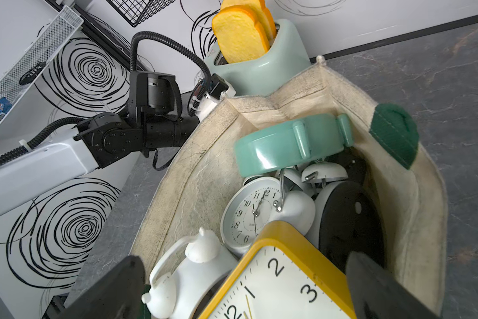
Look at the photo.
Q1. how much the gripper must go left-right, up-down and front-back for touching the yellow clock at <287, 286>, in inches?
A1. The move is 1.2 inches to the right, 2.7 inches down and 1.3 inches forward.

